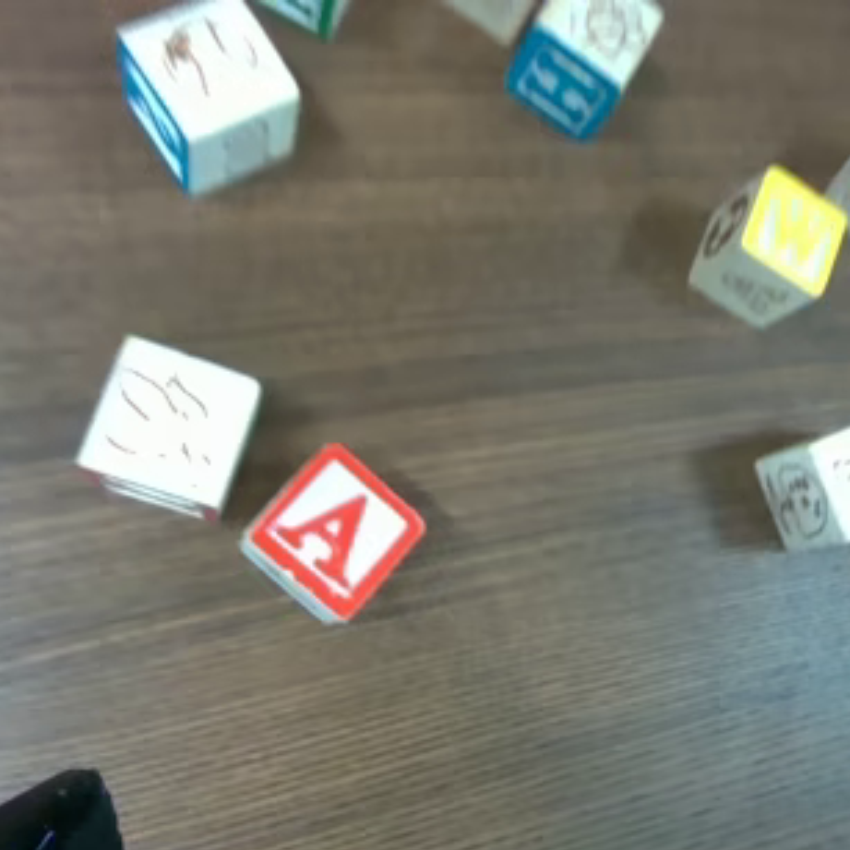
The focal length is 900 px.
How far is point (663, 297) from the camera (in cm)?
27.5
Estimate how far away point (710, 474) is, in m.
0.272
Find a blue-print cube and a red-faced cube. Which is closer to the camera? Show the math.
Blue-print cube: pixel (557, 51), depth ≈ 24.6 cm
Red-faced cube: pixel (336, 530), depth ≈ 20.1 cm
Depths: 20.1 < 24.6
Closer to the camera: red-faced cube
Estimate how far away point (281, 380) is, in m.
0.232
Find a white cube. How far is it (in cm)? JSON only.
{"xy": [840, 496], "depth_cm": 25.2}
